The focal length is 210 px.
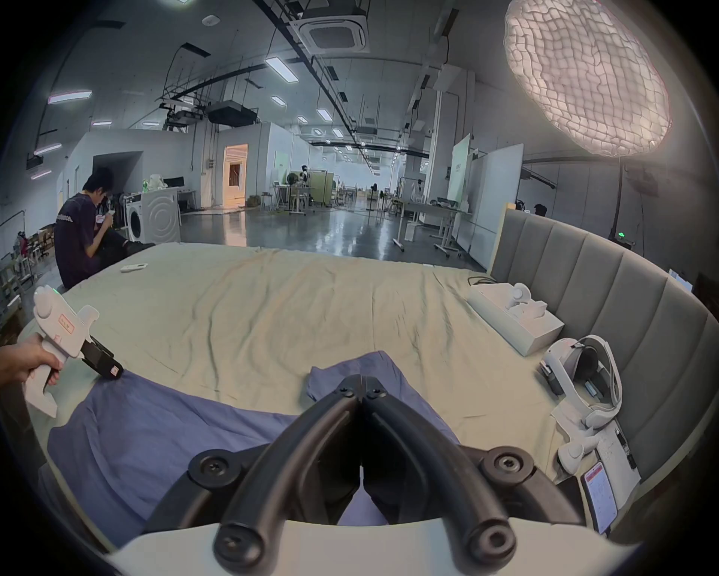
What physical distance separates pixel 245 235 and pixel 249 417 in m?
3.687

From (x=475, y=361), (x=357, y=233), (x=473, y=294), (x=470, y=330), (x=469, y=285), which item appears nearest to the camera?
(x=475, y=361)

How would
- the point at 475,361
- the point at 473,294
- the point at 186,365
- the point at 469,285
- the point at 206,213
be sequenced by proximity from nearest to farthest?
1. the point at 186,365
2. the point at 475,361
3. the point at 473,294
4. the point at 469,285
5. the point at 206,213

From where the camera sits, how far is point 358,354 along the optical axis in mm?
410

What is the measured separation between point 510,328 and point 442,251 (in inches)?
125.53

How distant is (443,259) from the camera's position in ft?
9.828

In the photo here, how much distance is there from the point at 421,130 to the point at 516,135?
3192 millimetres

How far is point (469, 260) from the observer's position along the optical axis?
3.153 metres

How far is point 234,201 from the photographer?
20.542ft

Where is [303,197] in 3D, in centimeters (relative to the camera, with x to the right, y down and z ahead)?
(-167.5, -272.1, 590.2)

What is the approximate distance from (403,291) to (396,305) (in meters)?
0.102

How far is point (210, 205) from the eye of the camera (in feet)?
19.993

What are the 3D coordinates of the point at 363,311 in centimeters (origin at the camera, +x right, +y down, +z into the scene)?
(1.0, 6.0, 55.8)

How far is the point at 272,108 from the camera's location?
204.45 inches

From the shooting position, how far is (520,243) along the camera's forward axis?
0.718 meters

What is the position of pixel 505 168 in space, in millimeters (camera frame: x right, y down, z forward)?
(1960, -1600, 2132)

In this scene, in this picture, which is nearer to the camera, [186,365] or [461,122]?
[186,365]

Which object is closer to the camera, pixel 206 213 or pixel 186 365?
pixel 186 365

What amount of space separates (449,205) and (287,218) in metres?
3.619

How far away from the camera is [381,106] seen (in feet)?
18.187

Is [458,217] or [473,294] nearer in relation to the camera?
[473,294]

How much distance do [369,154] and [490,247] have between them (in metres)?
5.354

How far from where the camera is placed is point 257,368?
33.6cm
